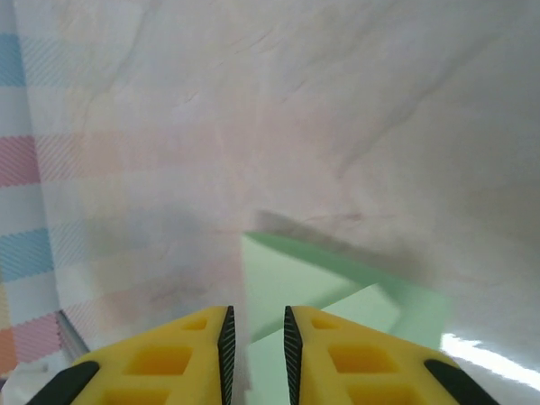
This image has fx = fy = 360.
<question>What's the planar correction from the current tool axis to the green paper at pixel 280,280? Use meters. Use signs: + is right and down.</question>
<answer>[+0.011, +0.038]</answer>
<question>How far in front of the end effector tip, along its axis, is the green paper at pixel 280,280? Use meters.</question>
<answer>0.061</answer>
